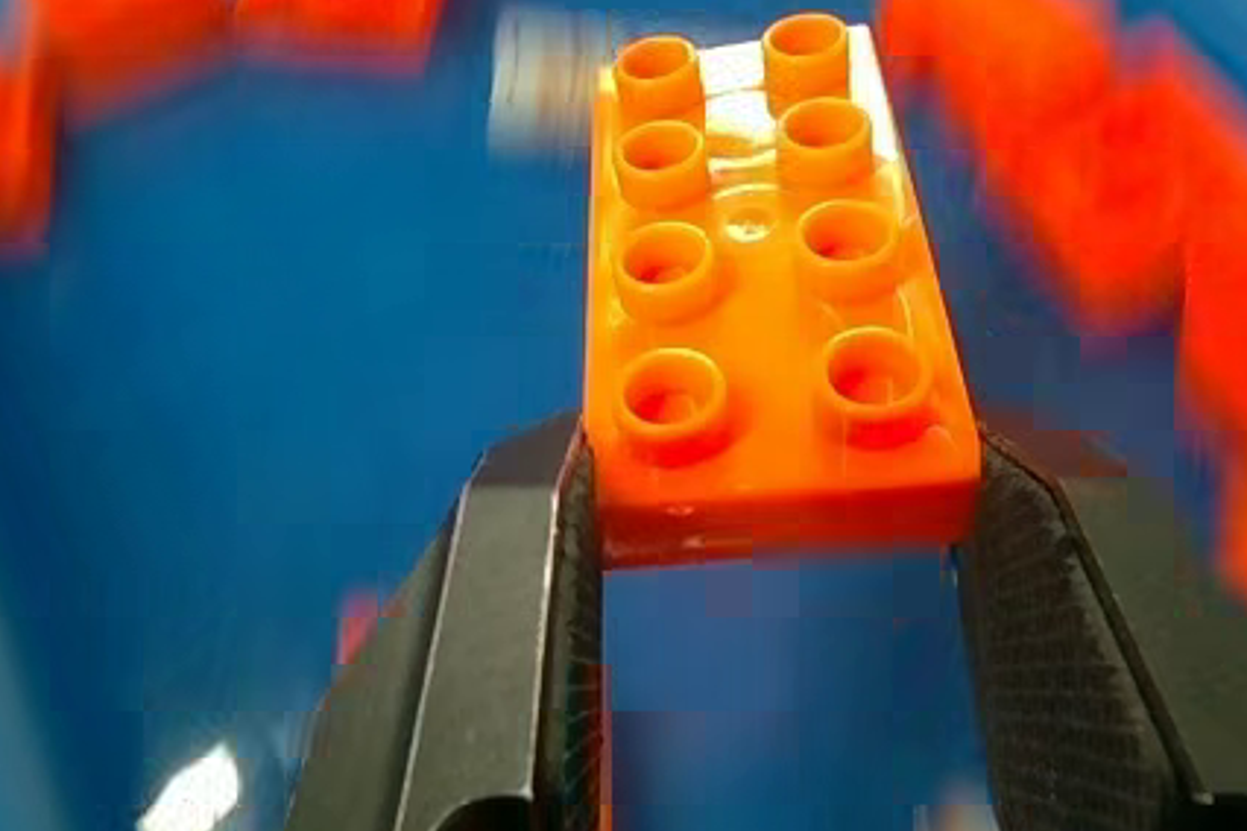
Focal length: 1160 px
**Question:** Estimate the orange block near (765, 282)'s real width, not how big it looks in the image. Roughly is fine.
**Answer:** Approximately 30 millimetres

